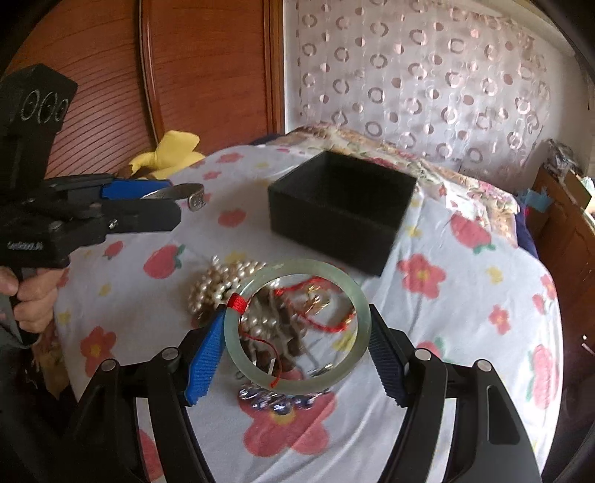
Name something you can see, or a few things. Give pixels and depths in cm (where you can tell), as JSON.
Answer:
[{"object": "red cord bracelet", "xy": [327, 323]}, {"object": "wooden headboard", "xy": [208, 74], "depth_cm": 69.9}, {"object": "pale green jade bangle", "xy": [297, 265]}, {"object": "cuff", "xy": [186, 191], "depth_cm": 13.2}]

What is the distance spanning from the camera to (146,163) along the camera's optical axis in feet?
1.763

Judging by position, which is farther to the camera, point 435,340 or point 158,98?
point 158,98

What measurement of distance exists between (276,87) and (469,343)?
55.22 inches

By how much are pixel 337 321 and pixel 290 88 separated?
232.9cm

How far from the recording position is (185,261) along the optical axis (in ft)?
0.722

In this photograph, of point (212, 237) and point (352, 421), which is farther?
point (212, 237)

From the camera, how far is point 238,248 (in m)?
0.233

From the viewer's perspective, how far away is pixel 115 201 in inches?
3.39

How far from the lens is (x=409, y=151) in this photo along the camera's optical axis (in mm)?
1685

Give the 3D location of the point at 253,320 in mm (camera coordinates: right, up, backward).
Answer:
(-32, -52, -165)

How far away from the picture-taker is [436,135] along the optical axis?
1.449 m

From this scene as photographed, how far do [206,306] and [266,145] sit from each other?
1.051m

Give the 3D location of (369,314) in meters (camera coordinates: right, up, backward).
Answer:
(0.034, -0.030, -0.100)

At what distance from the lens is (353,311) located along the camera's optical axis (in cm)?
17.6

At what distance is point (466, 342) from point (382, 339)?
139 mm

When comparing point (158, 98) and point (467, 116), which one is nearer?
point (158, 98)

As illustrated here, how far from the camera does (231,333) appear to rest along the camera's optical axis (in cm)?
10.1
